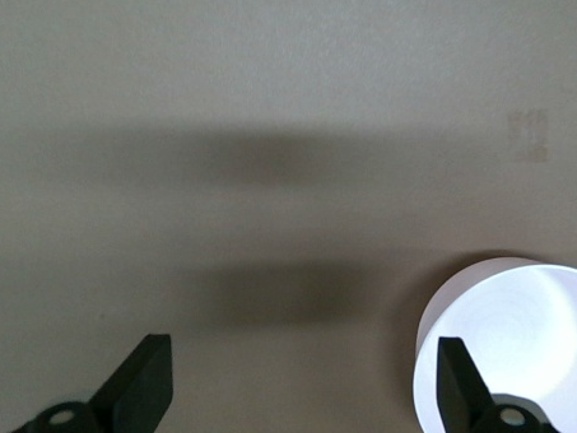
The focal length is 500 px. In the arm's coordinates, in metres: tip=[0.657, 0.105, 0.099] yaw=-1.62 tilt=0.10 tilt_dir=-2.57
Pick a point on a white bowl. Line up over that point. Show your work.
White bowl: at (554, 339)
Spot straight below the gripper: (306, 245)
Error right in the picture: about 0.143 m
Error up in the picture: about -0.061 m
Picture right, in the arm's axes = (cos(yaw), sin(yaw)) = (cos(-1.62), sin(-1.62)) = (-0.049, -0.999)
Picture up, in the arm's axes = (-sin(yaw), cos(yaw)) = (0.999, -0.049)
Move = error right * picture right + error up * picture up = 0.143 * (-0.049, -0.999) + (-0.061) * (0.999, -0.049) = (-0.068, -0.140) m
Goal = tip + move = (0.657, 0.105) + (-0.068, -0.140) = (0.589, -0.035) m
Length of the move = sqrt((-0.068)^2 + (-0.140)^2) = 0.156 m
Already lined up (within 0.02 m)? 0.156 >= 0.02, so no
